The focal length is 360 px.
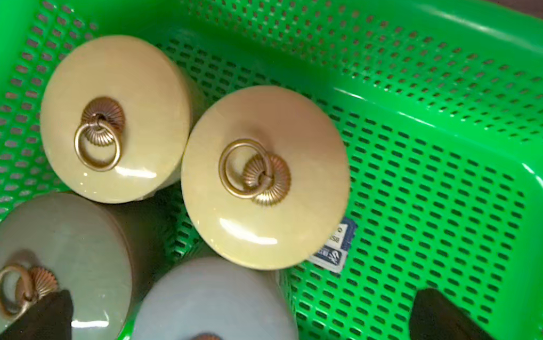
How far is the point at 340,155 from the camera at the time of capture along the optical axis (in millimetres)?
180

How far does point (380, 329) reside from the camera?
0.866 feet

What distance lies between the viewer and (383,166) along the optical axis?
0.260 metres

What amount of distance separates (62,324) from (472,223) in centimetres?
25.0

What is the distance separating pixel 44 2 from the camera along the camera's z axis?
184 mm

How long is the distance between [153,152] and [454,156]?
0.668 feet

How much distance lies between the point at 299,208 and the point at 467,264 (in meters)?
0.150

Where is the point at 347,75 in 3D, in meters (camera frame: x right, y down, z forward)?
(0.049, -0.060, 0.240)

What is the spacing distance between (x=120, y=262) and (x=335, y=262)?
14.4 cm

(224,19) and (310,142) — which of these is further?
(224,19)

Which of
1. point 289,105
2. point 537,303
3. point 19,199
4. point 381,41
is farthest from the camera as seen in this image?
point 537,303

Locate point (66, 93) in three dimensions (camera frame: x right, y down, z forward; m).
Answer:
(-0.104, -0.036, 0.168)

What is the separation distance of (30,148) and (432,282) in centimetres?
27.4

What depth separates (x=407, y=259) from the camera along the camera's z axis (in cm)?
26.3

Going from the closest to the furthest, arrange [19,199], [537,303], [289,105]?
1. [289,105]
2. [19,199]
3. [537,303]

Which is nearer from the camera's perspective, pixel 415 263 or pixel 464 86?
pixel 464 86

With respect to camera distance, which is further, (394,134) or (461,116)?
(394,134)

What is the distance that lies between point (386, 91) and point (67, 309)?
0.696 feet

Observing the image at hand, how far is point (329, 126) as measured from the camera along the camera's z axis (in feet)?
0.587

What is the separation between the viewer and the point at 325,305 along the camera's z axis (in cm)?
26.8

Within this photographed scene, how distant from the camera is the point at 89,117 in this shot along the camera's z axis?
0.538 ft

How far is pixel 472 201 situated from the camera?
26.0cm

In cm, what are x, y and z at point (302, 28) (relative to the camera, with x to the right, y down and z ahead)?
(1.8, -7.9, 20.7)
